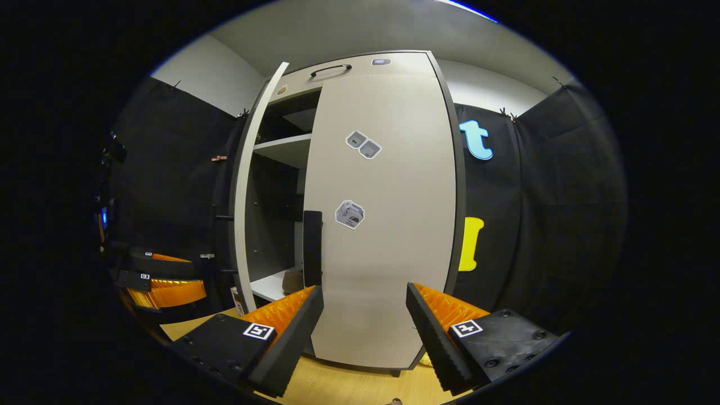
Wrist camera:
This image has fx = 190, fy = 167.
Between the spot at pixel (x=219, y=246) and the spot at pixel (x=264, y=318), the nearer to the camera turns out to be the spot at pixel (x=264, y=318).
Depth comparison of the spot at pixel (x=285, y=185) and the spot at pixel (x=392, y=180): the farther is the spot at pixel (x=285, y=185).
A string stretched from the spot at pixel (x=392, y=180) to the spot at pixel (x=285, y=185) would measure 47.2cm.
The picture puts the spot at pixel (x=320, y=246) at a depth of 26.6cm.
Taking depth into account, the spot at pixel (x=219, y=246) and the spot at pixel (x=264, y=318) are 121.6cm apart.
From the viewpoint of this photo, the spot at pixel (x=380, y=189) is 26.9cm away.
